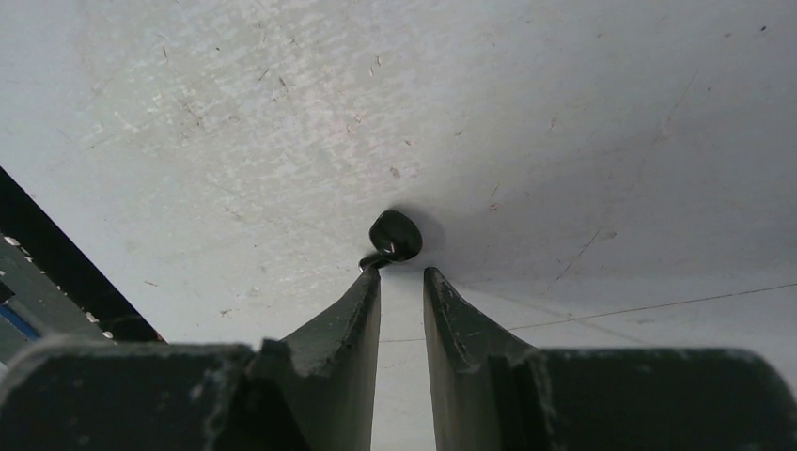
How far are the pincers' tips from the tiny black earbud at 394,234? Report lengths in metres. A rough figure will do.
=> 0.02 m
